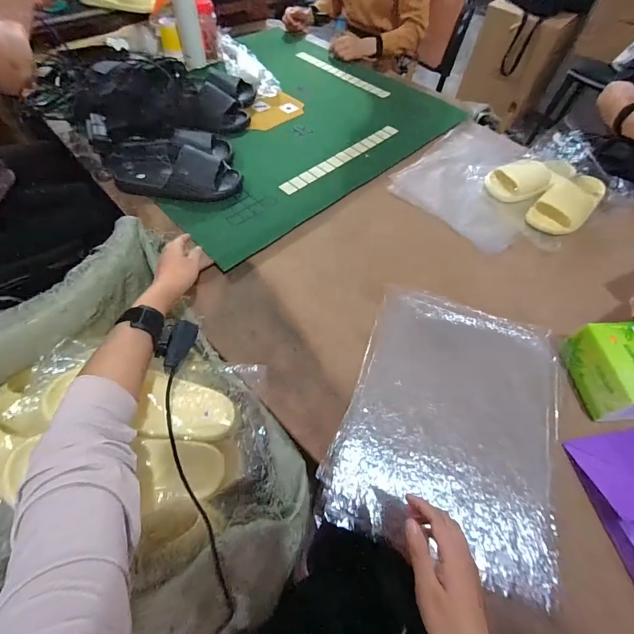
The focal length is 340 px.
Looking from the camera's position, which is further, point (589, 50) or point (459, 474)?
point (589, 50)

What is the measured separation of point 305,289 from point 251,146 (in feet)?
1.41

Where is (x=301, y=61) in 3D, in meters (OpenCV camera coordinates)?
(-0.048, -0.811, 1.073)

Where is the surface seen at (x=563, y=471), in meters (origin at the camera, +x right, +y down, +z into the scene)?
(0.346, 0.218, 0.476)

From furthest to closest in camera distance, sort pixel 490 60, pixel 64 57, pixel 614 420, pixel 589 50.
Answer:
pixel 490 60 → pixel 589 50 → pixel 64 57 → pixel 614 420

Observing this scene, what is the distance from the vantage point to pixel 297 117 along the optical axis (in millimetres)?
908

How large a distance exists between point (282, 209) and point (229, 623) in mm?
695

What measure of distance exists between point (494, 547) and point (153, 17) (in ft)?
4.88

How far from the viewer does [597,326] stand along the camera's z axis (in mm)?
517

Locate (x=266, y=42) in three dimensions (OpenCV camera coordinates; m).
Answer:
(-0.166, -0.902, 1.113)

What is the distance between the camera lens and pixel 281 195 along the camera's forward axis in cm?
75.0

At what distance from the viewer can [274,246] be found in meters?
0.67

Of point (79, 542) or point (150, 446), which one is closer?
point (79, 542)

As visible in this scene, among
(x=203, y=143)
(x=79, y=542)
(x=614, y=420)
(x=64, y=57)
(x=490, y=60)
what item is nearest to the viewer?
(x=79, y=542)

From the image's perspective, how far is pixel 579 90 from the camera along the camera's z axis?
64.39 inches

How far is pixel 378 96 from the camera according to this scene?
0.98m

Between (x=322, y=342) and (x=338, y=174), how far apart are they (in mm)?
425

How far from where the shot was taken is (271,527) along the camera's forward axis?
1.431 feet

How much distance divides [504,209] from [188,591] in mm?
864

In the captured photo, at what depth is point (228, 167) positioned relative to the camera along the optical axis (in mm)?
751

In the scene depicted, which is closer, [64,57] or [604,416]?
[604,416]

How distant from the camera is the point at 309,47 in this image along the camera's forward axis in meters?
1.10

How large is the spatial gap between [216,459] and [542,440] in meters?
0.49
